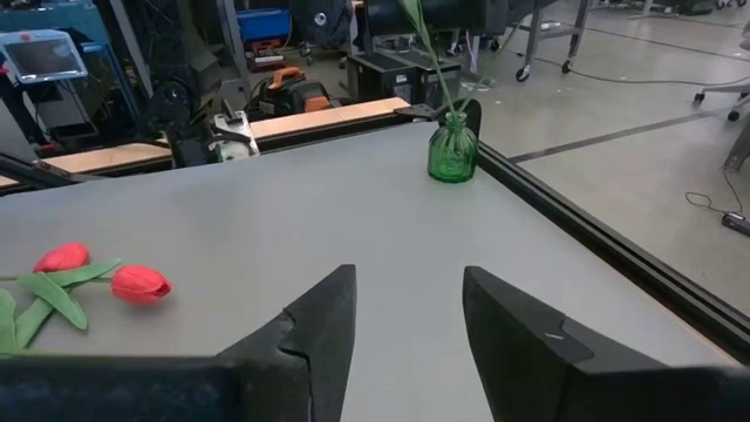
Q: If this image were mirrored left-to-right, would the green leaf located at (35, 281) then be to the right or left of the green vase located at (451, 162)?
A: right
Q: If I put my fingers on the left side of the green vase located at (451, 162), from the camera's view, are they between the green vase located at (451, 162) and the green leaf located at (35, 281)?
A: yes
